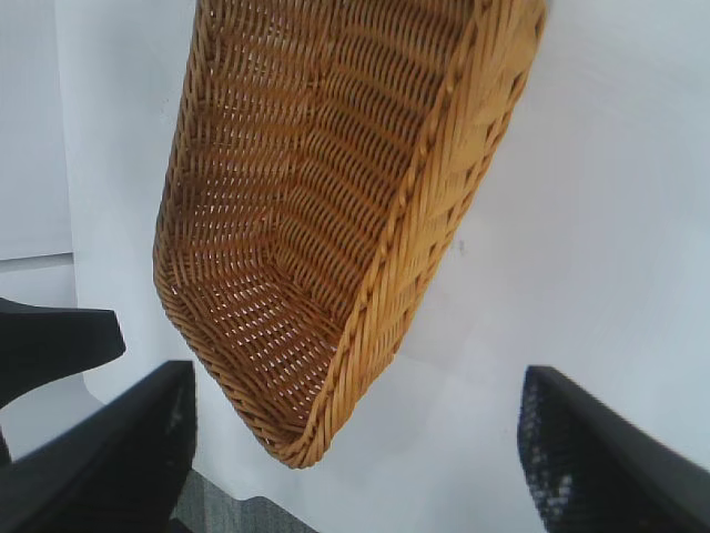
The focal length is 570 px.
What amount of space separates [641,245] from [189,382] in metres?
0.206

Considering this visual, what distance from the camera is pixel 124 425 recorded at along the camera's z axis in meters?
0.089

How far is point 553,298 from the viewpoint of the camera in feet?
0.895

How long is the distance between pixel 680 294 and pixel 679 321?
11 millimetres

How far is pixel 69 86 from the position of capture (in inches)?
24.33

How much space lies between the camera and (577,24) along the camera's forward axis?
0.257 meters

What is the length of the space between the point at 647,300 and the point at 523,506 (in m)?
0.124

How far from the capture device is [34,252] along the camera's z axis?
2.068ft

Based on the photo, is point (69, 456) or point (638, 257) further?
point (638, 257)

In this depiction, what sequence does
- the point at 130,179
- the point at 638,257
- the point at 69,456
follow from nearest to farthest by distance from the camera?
the point at 69,456 → the point at 638,257 → the point at 130,179

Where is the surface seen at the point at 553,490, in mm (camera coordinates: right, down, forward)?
(35, 43, 105)

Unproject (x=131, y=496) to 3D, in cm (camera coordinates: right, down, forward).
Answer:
(-3.6, 3.8, 9.0)

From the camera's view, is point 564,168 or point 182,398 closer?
point 182,398

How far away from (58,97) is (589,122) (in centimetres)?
58.4

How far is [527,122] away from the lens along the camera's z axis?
273 millimetres

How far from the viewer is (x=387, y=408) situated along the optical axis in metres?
0.347

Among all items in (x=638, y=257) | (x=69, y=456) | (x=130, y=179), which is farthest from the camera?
(x=130, y=179)

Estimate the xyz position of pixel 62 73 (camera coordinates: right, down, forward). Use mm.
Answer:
(-323, -197, 627)

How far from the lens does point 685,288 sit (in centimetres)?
23.6

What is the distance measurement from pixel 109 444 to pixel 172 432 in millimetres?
22

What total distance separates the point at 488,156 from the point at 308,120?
0.412ft

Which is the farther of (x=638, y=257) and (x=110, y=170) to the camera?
(x=110, y=170)

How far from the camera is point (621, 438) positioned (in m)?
0.090
